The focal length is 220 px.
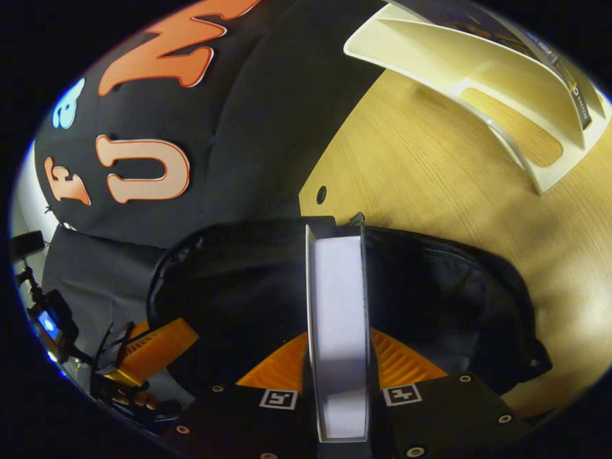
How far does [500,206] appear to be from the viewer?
17.2 cm

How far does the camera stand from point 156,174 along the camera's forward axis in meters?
0.487

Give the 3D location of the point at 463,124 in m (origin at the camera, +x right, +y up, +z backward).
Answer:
(0.217, 0.178, -0.215)

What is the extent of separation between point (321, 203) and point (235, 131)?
0.318 meters

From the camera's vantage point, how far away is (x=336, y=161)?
54.4cm

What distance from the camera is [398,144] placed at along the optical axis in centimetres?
34.4

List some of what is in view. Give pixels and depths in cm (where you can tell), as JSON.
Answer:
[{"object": "book", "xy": [339, 296], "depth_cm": 10.4}, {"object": "bookshelf", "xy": [506, 78]}, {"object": "open schoolbag", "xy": [233, 282]}]

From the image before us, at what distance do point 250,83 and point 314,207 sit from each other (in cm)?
42.6

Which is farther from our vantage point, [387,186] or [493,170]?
[387,186]

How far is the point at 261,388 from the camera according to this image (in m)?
0.059

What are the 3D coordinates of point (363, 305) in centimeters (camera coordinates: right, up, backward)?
(2.8, -4.3, -9.9)

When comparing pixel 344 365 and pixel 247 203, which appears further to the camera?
pixel 247 203

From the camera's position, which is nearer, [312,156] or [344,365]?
[344,365]

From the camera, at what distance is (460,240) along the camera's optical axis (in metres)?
0.222

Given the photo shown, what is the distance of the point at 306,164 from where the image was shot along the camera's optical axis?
0.628 metres

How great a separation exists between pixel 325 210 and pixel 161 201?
1.643 ft

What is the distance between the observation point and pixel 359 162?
1.487ft

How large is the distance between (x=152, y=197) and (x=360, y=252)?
2.197 ft
